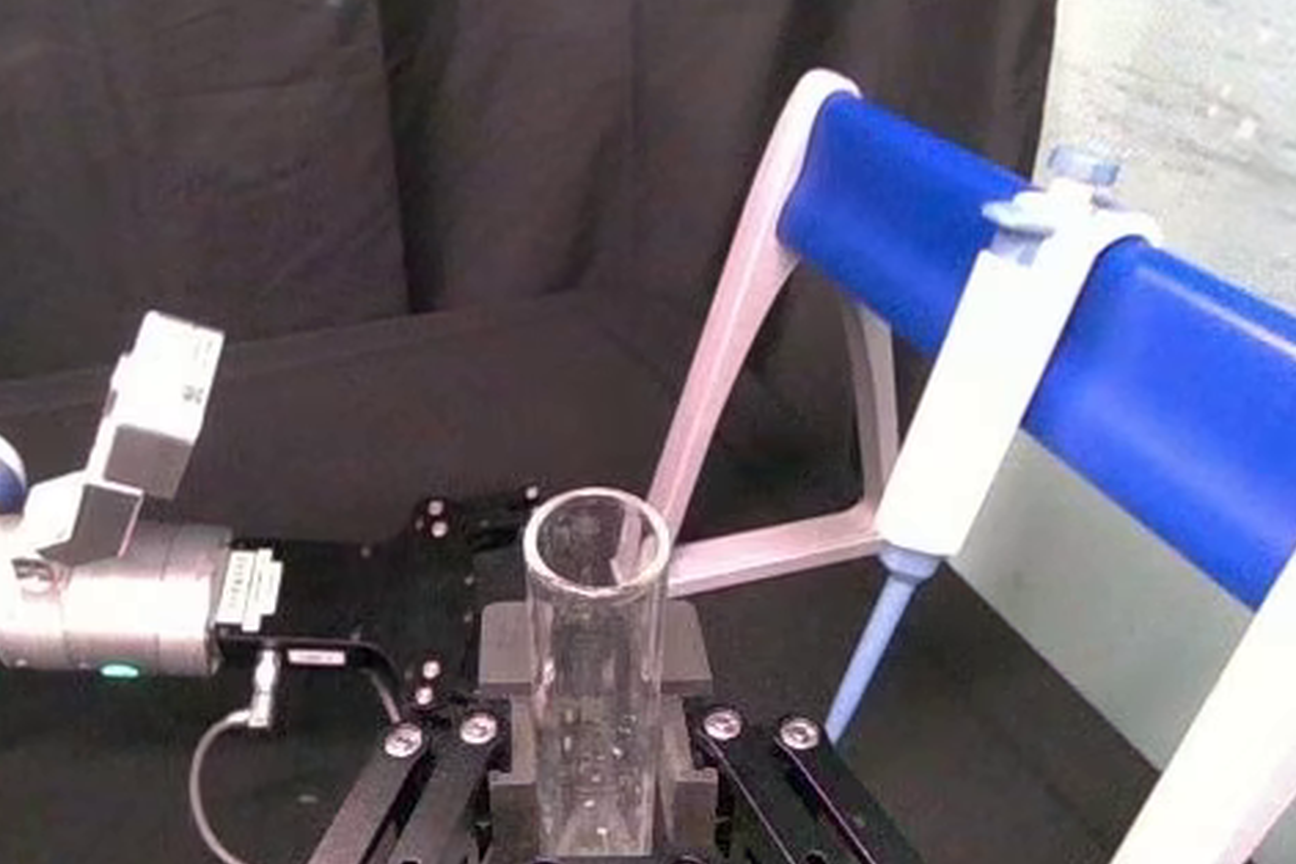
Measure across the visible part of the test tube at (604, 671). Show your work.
Actual span ≈ 1.6 cm
Opposite edges: (535, 671), (659, 671)
Apparent span = 659 − 535 = 124 px
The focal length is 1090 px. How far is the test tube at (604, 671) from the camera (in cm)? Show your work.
Depth = focal length × actual span ÷ apparent span = 1090 × 1.6 ÷ 124 = 14.1 cm
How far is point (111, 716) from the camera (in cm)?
50.5
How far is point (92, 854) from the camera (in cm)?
44.2
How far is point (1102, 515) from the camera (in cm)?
85.9
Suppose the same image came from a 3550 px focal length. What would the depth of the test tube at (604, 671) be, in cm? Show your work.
Depth = focal length × actual span ÷ apparent span = 3550 × 1.6 ÷ 124 = 45.8 cm
